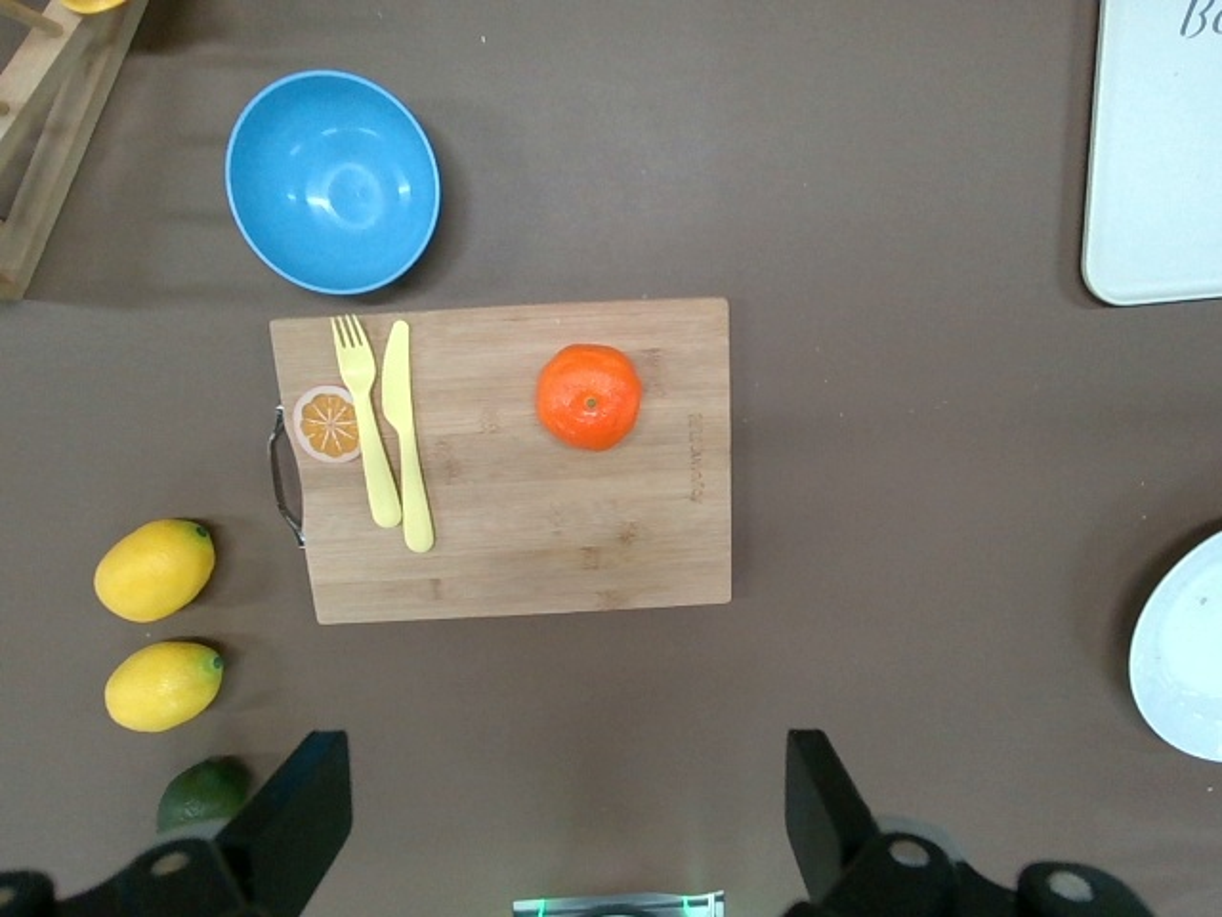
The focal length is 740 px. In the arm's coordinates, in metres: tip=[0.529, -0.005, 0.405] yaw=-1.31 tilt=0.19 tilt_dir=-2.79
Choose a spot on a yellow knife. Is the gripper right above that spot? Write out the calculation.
Yellow knife: at (396, 363)
Where the gripper would land: (591, 421)
Error right in the image ≈ -0.140 m
Error up in the image ≈ 0.033 m
Image right, in the arm's axes = (cos(yaw), sin(yaw)) = (cos(-1.31), sin(-1.31)) = (0.258, -0.966)
Image up, in the arm's axes = (-sin(yaw), cos(yaw)) = (0.966, 0.258)
Move = error right × image right + error up × image up = -0.140 × (0.258, -0.966) + 0.033 × (0.966, 0.258) = (-0.004, 0.144) m
Goal = tip + move = (0.529, -0.005) + (-0.004, 0.144) = (0.525, 0.139) m
Distance to move = √((-0.004)² + 0.144²) = 0.144 m
Lined up (within 0.02 m)? 0.144 ≥ 0.02, so no
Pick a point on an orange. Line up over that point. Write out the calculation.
Orange: at (587, 392)
Where the gripper would land: (591, 421)
Error right in the image ≈ -0.002 m
Error up in the image ≈ 0.019 m
Image right, in the arm's axes = (cos(yaw), sin(yaw)) = (cos(-1.31), sin(-1.31)) = (0.258, -0.966)
Image up, in the arm's axes = (-sin(yaw), cos(yaw)) = (0.966, 0.258)
Move = error right × image right + error up × image up = -0.002 × (0.258, -0.966) + 0.019 × (0.966, 0.258) = (0.018, 0.007) m
Goal = tip + move = (0.529, -0.005) + (0.018, 0.007) = (0.547, 0.002) m
Distance to move = √(0.018² + 0.007²) = 0.019 m
Lined up before moving (within 0.02 m)? 0.019 < 0.02, so yes
